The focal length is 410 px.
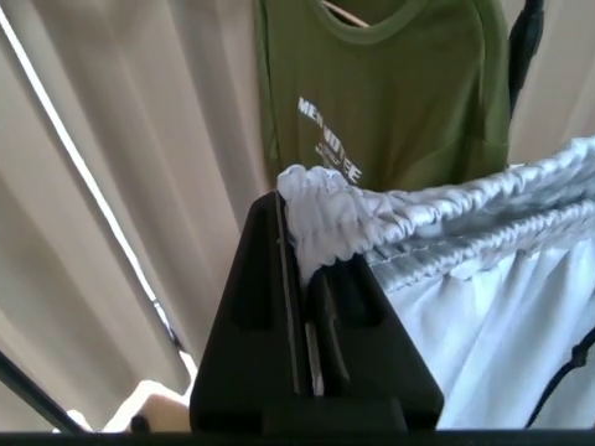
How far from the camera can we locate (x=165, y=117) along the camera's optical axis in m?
0.612

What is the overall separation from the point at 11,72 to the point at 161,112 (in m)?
0.203

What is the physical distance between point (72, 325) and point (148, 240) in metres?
0.270

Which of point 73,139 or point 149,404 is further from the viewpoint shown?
point 149,404

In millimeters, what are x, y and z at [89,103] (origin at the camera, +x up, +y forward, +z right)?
(159, 514, -274)

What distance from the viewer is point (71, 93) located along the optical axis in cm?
48.8

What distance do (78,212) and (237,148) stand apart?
273 millimetres

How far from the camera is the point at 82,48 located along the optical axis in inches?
19.38

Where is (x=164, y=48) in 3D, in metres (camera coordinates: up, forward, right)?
(0.237, 0.537, -0.181)

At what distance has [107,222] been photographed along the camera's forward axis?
63.5 cm

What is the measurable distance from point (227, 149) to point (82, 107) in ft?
0.747

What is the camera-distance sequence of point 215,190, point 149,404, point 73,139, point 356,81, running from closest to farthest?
1. point 356,81
2. point 73,139
3. point 215,190
4. point 149,404

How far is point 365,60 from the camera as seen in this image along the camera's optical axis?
1.265ft

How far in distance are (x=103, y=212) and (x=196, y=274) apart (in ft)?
0.897

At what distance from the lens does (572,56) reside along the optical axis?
912mm

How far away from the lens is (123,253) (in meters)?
0.687

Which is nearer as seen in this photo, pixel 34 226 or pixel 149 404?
pixel 34 226

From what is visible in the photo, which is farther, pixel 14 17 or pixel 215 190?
pixel 215 190

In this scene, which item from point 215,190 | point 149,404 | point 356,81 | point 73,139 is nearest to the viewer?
point 356,81

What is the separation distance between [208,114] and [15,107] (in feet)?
0.840

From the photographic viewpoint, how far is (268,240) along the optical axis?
10.1cm

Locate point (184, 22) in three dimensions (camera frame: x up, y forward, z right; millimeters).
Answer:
(261, 517, -148)

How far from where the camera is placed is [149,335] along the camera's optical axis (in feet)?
2.734
